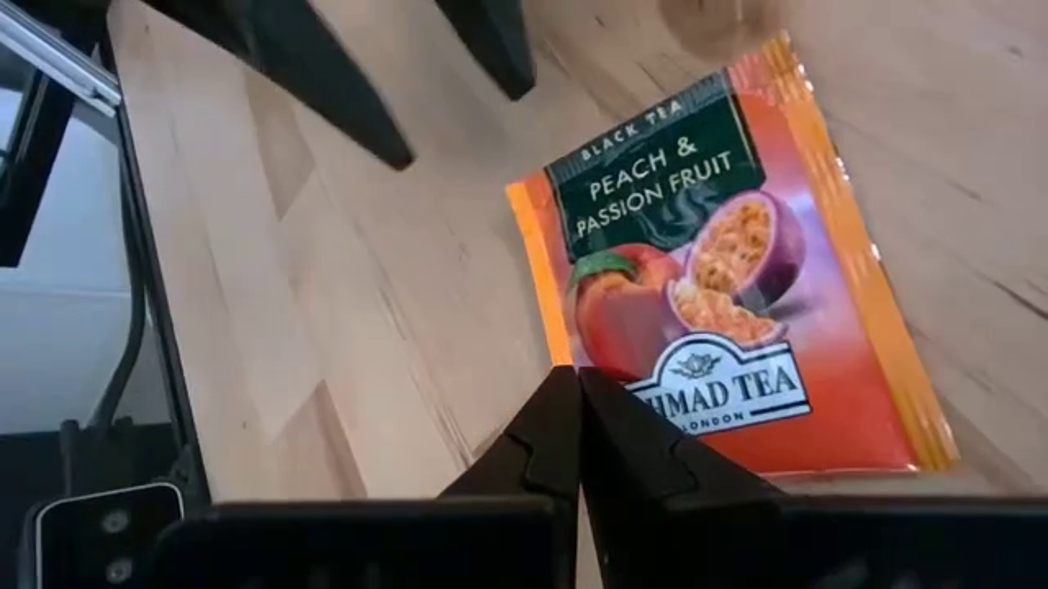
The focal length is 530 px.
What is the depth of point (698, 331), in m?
0.083
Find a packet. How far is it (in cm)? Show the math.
Position in the image: (711, 285)
Edge pixels: (638, 116), (781, 471)
Size in pixels = sqrt((781 - 638)^2 + (471 - 116)^2) = 383 px
Real size: about 6.0 cm
Depth = focal length * real size / size in pixels = 530 * 6.0 / 383 = 8.3 cm
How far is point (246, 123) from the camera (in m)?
0.162
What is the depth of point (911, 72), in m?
0.070
